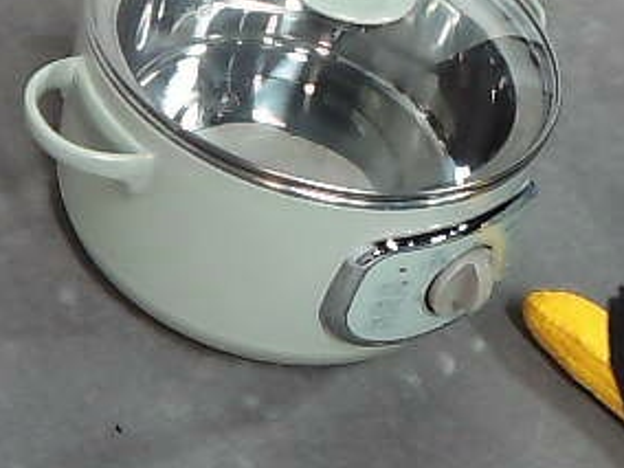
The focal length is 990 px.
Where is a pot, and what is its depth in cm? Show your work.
Location: (214, 236)
Edges: (78, 40), (509, 217)
Size in pixels = sqrt((509 - 78)^2 + (217 - 40)^2) = 466 px
Real size: about 20.9 cm
Distance = focal length * real size / size in pixels = 990 * 20.9 / 466 = 44.4 cm
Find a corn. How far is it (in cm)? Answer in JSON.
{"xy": [570, 339], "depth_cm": 52.7}
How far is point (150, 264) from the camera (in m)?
0.459
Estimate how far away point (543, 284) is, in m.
0.584
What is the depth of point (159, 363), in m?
0.491
